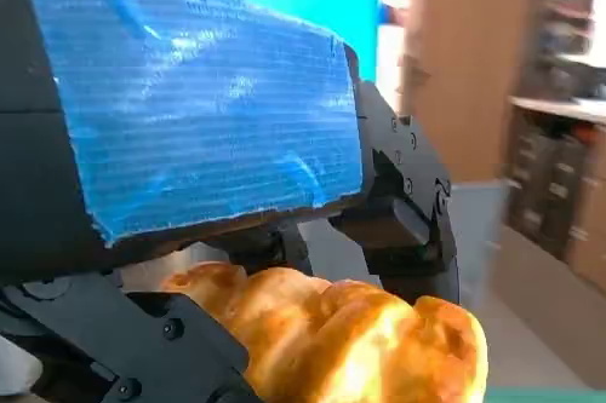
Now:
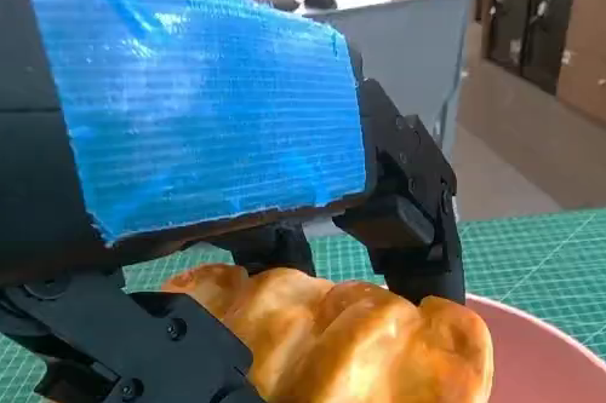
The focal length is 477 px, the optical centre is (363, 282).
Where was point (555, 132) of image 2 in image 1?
[568, 299]
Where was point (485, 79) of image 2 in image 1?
[505, 242]
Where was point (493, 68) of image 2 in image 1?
[512, 232]
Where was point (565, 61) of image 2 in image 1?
[580, 237]
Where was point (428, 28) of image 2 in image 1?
[468, 210]
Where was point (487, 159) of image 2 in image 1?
[503, 315]
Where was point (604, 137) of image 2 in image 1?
out of view
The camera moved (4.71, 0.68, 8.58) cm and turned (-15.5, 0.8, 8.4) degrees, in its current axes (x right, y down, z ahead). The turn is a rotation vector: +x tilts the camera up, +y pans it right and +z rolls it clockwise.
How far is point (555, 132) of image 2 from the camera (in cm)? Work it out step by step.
Match in image 1: (568, 299)
Lens distortion: small
Corrected for the turn = (568, 299) rotated by (15.5, -0.8, -8.4) degrees = (558, 137)
Shift in y = 137 - 132 = 5 px, too small to triangulate
Depth by eye ~ 213.6 cm
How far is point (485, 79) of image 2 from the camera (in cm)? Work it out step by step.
Match in image 1: (505, 242)
Lens distortion: small
Corrected for the turn = (505, 242) rotated by (15.5, -0.8, -8.4) degrees = (489, 85)
Shift in y = 85 - 79 = 6 px, too small to triangulate
Depth by eye ~ 280.1 cm
